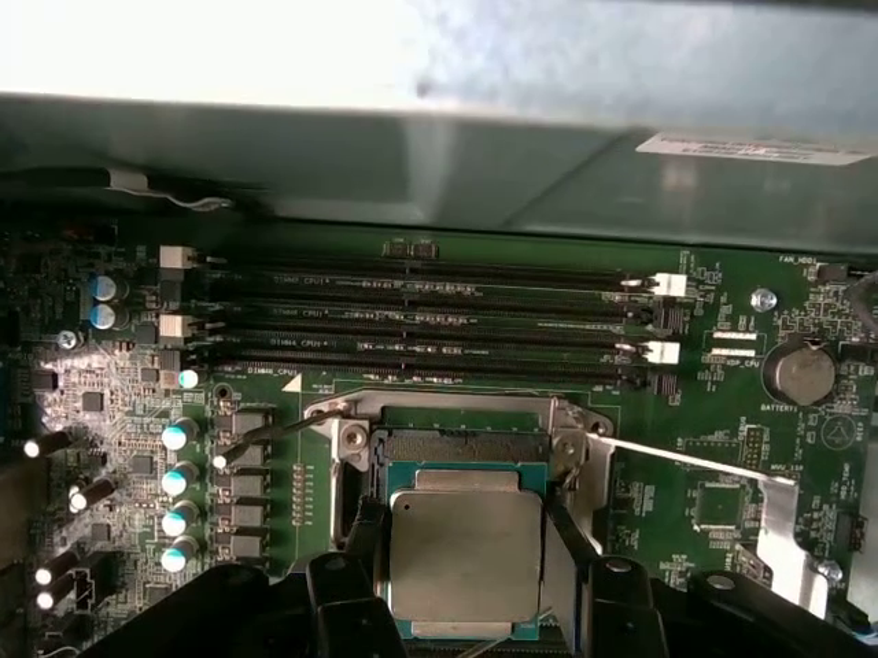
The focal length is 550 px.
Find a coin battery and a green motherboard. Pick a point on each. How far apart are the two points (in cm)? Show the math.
Coin battery: pixel (801, 373), depth ~ 17.9 cm
Green motherboard: pixel (715, 451), depth ~ 18.7 cm
Gap in the image plane ~ 3.7 cm
Depth gap = 18.7 - 17.9 = 0.8 cm
Total distance = sqrt(gap in the image plane**2 + depth gap**2) = sqrt(3.7**2 + 0.8**2) = 3.8 cm
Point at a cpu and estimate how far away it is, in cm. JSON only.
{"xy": [467, 557], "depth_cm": 15.2}
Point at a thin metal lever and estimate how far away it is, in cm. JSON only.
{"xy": [685, 459], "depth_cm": 18.3}
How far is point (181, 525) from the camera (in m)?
0.176
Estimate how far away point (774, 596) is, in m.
0.098
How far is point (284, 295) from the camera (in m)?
0.177
